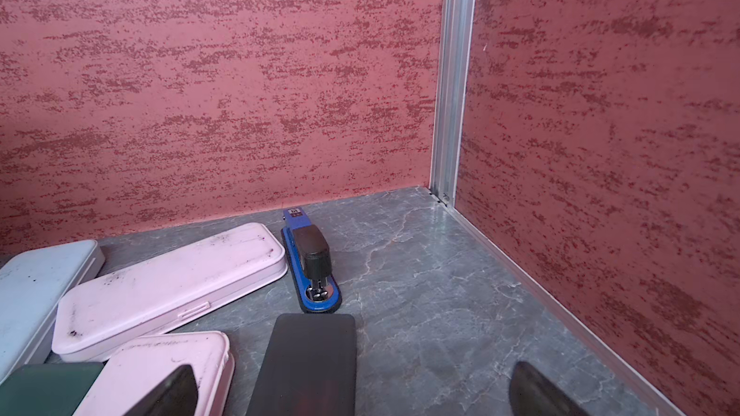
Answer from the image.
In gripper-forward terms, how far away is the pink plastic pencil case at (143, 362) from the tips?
About 9.7 centimeters
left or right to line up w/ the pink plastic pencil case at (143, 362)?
Left
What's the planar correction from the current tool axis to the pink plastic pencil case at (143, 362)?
15.2 centimeters to the left, 11.3 centimeters down
